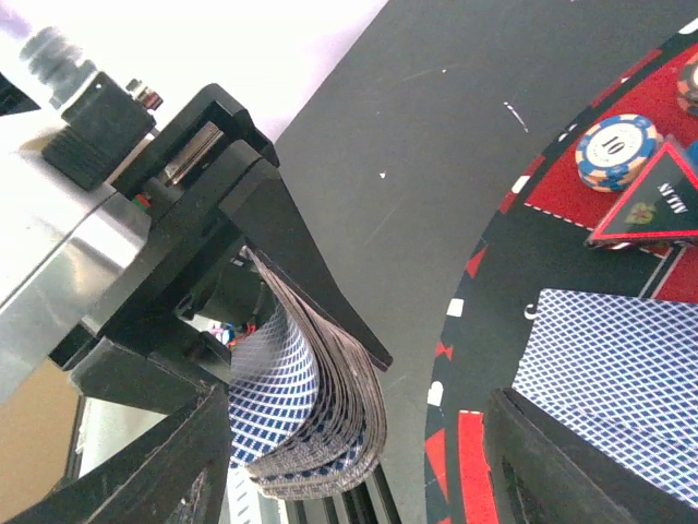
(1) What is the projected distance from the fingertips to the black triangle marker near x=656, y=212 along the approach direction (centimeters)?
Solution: 13 centimeters
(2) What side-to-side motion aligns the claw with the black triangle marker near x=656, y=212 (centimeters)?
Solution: right by 15 centimeters
